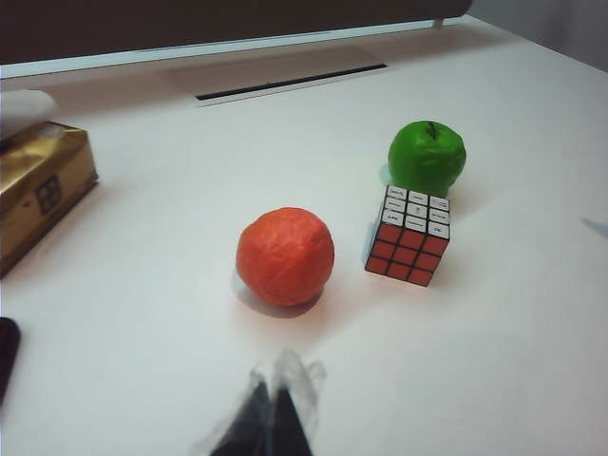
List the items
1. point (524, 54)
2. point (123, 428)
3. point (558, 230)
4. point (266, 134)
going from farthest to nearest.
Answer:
point (524, 54) > point (266, 134) > point (558, 230) > point (123, 428)

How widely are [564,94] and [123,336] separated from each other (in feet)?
2.78

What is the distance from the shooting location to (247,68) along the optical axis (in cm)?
66.9

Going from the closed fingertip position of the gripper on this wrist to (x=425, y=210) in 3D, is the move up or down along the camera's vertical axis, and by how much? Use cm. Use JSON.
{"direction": "up", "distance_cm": 5.4}

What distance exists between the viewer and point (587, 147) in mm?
647

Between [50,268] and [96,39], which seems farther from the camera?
[96,39]

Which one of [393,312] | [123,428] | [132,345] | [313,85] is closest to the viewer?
[123,428]

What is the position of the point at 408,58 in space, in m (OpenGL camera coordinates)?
(0.182, 0.324, -0.821)

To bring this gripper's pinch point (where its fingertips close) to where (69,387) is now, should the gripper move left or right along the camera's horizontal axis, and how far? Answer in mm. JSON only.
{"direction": "left", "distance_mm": 141}

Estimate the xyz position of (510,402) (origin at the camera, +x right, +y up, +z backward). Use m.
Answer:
(0.140, -0.123, -0.307)

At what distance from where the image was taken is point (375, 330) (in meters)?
0.34

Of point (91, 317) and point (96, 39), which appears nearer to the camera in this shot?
point (91, 317)

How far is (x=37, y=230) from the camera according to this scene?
342mm

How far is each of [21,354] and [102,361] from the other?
0.05m

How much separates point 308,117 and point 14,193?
0.36 meters

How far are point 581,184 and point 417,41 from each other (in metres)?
0.50

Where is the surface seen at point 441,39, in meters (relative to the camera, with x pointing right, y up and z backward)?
(0.282, 0.414, -0.947)

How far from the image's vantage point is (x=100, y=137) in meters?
0.47

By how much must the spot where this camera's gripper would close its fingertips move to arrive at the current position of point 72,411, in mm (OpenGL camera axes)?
(-133, -71, -162)

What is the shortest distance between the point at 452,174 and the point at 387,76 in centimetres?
35.7

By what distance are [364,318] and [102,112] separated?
0.39 m

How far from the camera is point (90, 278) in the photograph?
331mm

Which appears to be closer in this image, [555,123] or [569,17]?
[555,123]

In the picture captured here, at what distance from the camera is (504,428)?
0.29m

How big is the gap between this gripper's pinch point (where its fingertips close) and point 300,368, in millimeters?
215

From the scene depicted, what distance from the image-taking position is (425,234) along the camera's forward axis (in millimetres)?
343

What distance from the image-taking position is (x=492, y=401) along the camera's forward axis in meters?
0.30
